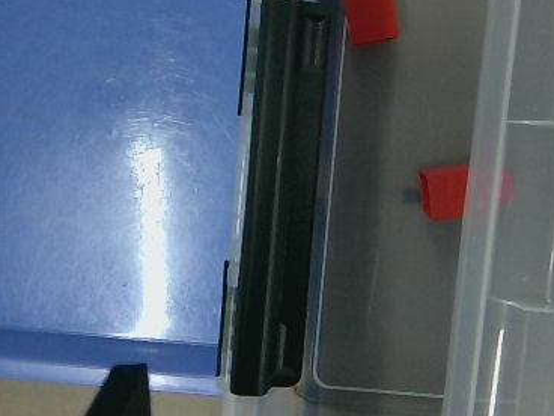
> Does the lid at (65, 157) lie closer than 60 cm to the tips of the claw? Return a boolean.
true
